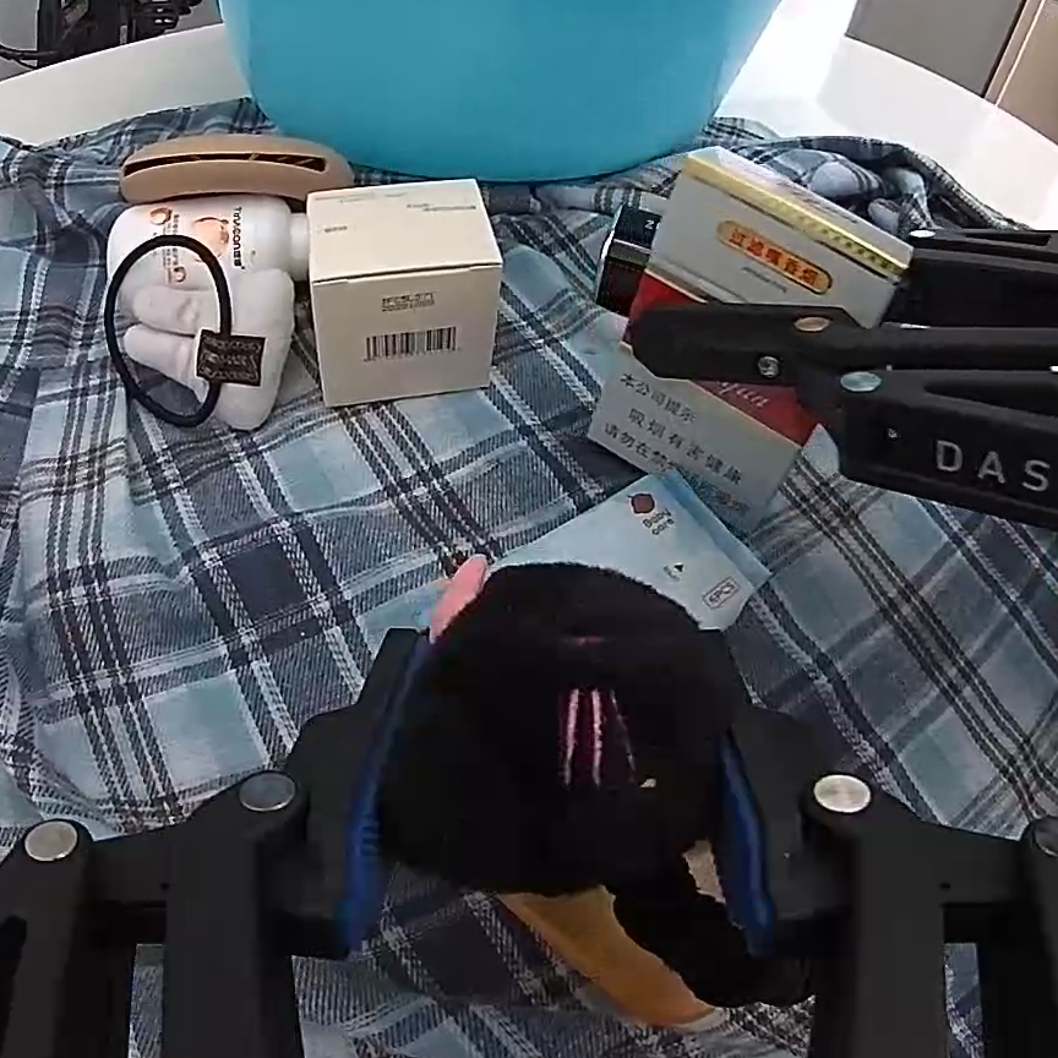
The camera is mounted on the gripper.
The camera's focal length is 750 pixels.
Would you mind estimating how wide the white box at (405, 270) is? About 5.0 centimeters
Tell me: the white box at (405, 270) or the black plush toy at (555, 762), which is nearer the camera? The black plush toy
